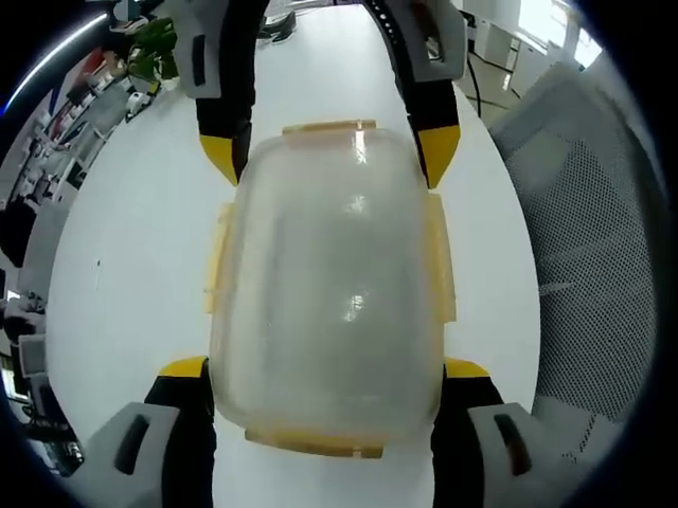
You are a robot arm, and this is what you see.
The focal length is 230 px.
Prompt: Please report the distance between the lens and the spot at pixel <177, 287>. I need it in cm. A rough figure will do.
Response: 19cm.

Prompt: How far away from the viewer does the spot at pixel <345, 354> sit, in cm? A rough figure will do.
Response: I'd estimate 9cm.

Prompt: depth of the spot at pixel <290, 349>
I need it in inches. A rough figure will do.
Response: Close to 4in.

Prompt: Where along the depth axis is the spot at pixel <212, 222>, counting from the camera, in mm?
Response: 205mm.

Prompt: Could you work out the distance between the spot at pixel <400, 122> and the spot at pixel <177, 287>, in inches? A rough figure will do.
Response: That's roughly 12in.

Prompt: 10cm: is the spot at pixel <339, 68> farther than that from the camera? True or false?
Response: True.

